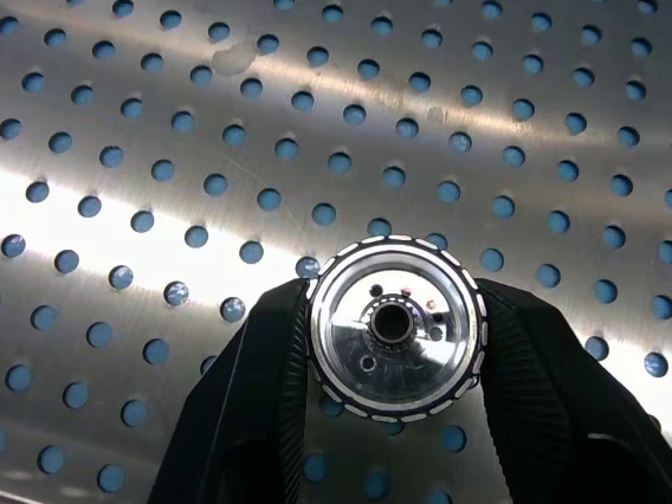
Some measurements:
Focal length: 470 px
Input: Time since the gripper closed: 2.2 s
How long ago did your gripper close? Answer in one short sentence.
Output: My gripper closed 2.2 s ago.
Input: In this picture, how far from the camera is the metal roller near (396,325)? Tell me briefly.
Output: Maybe 9.5 centimetres.
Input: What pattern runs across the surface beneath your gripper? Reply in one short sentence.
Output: It has a regular pattern of round holes.
Input: Find the distance between the spot at (191,294) and the spot at (247,302). Tell me briefly.
Output: It comes to 1.6 centimetres.
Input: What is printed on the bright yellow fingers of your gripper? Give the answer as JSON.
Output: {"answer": null, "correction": "The gripper's fingers are black, not bright yellow."}
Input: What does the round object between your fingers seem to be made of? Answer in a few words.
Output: Shiny, silver-coloured metal
